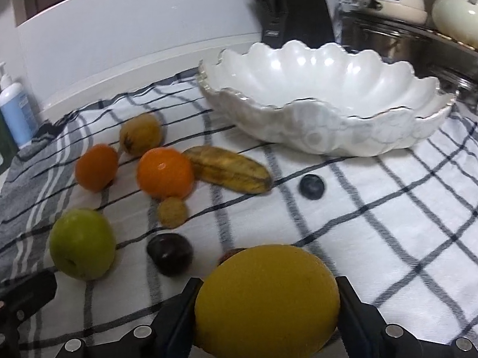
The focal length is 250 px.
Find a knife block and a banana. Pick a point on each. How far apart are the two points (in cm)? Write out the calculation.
Knife block: pixel (293, 5), depth ~ 36.5 cm
Banana: pixel (231, 174), depth ~ 18.3 cm
Offset across the image ~ 37.8 cm
Depth offset = 36.5 - 18.3 = 18.2 cm
Distance = sqrt(offset across the image**2 + depth offset**2) = sqrt(37.8**2 + 18.2**2) = 42.0 cm
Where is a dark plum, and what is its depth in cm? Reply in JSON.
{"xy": [169, 258], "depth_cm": 13.9}
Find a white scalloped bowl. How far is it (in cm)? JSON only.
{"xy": [326, 129], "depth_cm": 16.7}
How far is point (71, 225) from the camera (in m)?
0.12
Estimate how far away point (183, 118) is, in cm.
29.7
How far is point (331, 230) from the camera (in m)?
0.17
